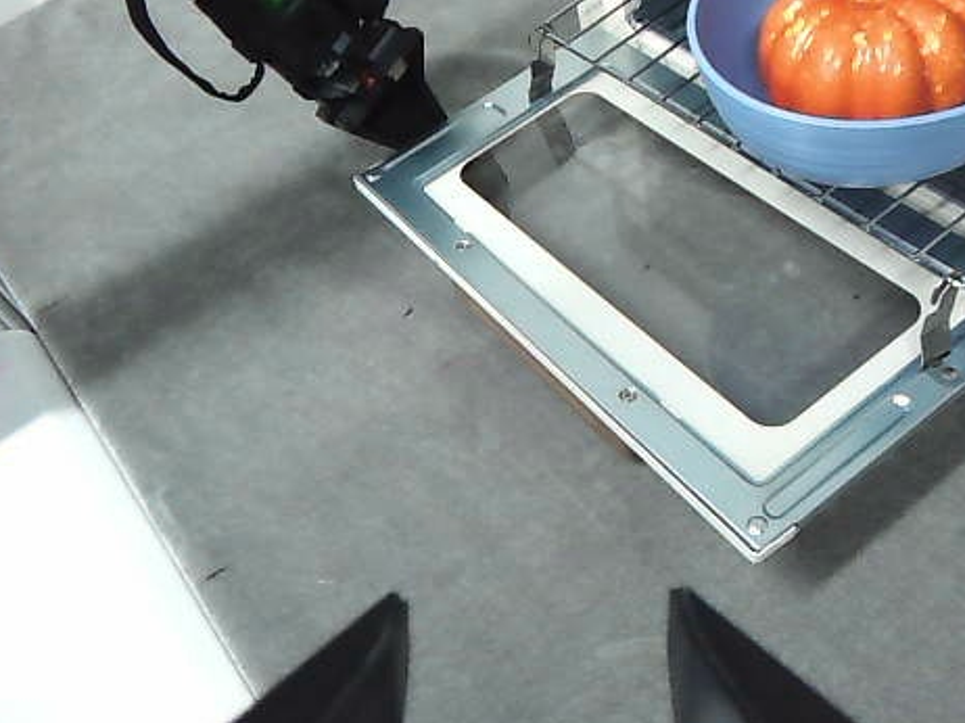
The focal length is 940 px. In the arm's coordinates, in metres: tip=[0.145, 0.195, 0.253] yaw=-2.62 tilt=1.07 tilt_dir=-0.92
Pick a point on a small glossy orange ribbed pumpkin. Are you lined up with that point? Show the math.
Small glossy orange ribbed pumpkin: at (882, 28)
Spot straight below the gripper: below the image
Gap right in the image ≈ 0.101 m
Gap up in the image ≈ 0.245 m
Image right, in the arm's axes = (cos(yaw), sin(yaw)) = (cos(-2.62), sin(-2.62)) = (-0.867, -0.498)
Image up, in the arm's axes = (-sin(yaw), cos(yaw)) = (0.498, -0.867)
Move = gap right · image right + gap up · image up = 0.101 · (-0.867, -0.498) + 0.245 · (0.498, -0.867) = (0.034, -0.263) m
Target = tip + move = (0.145, 0.195) + (0.034, -0.263) = (0.179, -0.068) m
Distance to move = √(0.034² + (-0.263)²) = 0.265 m
Lined up (within 0.02 m)? 0.265 ≥ 0.02, so no
